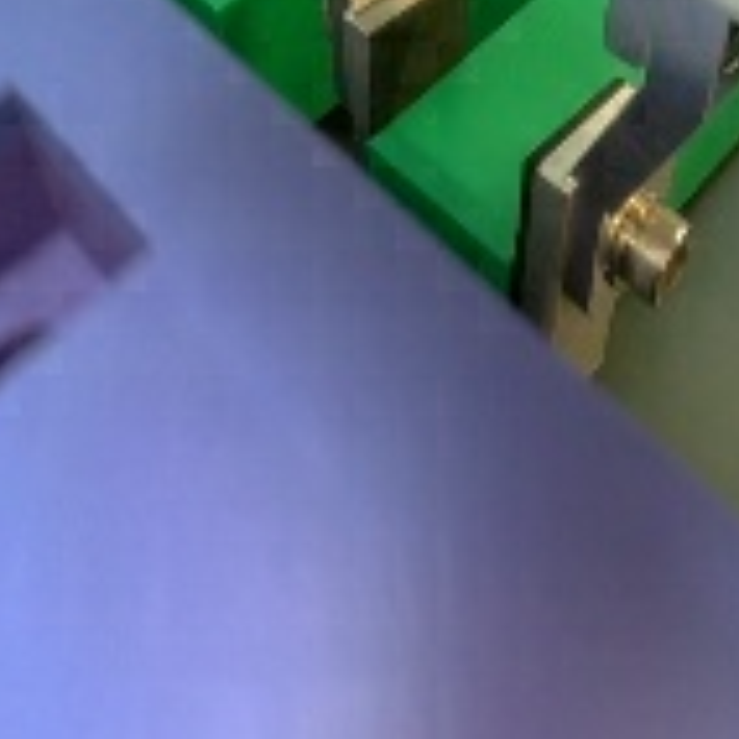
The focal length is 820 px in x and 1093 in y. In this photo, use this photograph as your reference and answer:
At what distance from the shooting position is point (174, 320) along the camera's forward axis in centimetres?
9.2

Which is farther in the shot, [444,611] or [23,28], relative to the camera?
[23,28]

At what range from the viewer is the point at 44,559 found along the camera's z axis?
79mm

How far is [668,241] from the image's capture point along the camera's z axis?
0.111 metres

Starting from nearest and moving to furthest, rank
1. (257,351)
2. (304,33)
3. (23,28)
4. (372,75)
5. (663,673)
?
1. (663,673)
2. (257,351)
3. (23,28)
4. (372,75)
5. (304,33)

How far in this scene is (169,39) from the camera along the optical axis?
11.7 cm

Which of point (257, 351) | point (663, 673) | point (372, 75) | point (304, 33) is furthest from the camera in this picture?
point (304, 33)

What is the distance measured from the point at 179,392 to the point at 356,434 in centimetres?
1.9

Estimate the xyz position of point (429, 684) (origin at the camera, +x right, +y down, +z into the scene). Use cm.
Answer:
(0.5, 2.1, 6.9)

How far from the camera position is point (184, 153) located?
4.15 inches

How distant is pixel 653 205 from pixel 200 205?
61 mm

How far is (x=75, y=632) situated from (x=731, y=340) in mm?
127

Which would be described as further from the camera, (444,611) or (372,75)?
(372,75)

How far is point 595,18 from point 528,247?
5.6cm

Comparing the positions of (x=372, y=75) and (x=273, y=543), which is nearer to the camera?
(x=273, y=543)

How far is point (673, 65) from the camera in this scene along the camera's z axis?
0.316 ft

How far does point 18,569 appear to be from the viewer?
7.8cm

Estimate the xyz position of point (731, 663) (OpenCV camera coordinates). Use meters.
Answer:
(0.032, 0.019, 0.068)

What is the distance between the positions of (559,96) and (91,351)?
0.094 m

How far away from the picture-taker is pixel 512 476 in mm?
79

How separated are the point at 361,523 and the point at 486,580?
1.3 centimetres

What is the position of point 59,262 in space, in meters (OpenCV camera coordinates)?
(-0.046, -0.012, 0.127)

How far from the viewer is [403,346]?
0.088 metres
